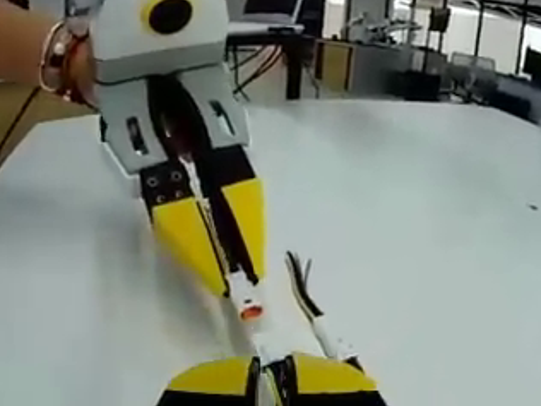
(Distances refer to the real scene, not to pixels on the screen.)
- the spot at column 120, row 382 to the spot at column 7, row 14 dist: 293 millimeters.
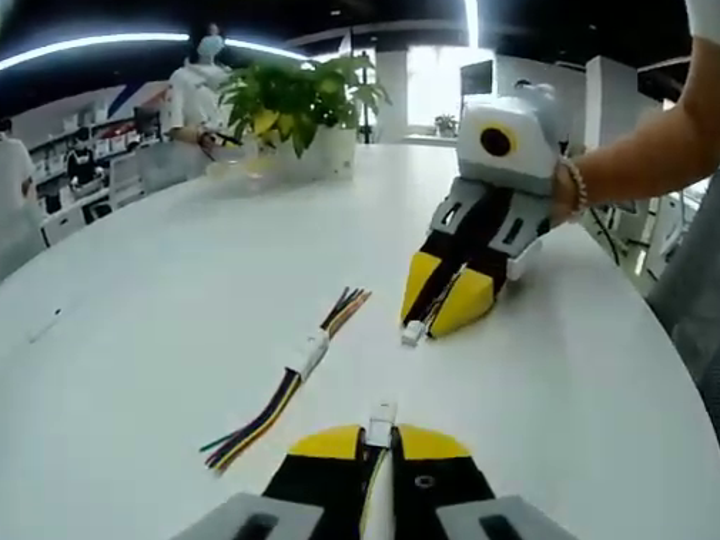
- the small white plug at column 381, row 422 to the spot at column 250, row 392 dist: 71 millimeters.
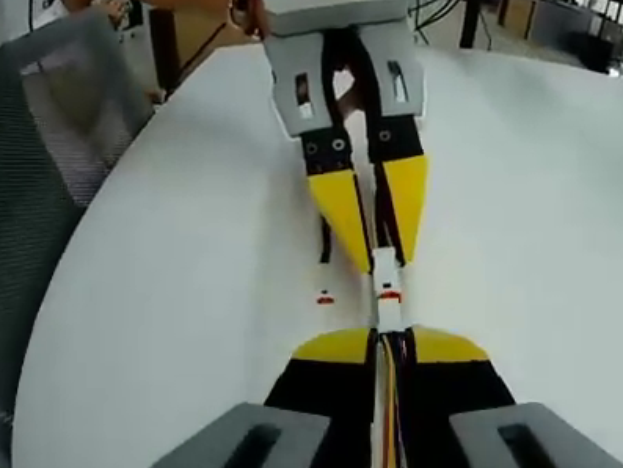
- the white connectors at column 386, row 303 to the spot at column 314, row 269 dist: 78 millimeters.
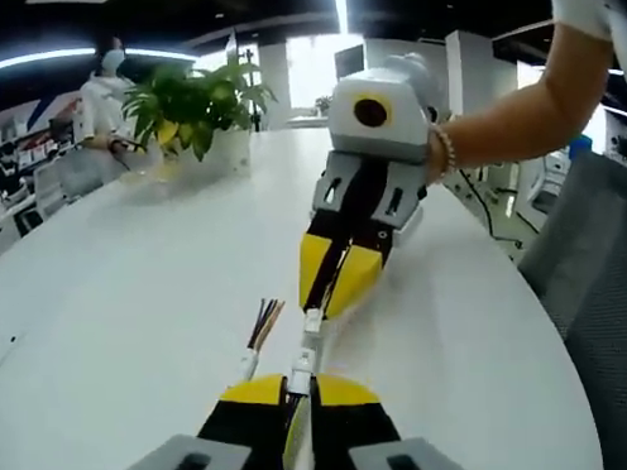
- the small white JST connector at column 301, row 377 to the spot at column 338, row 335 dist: 77 millimeters.
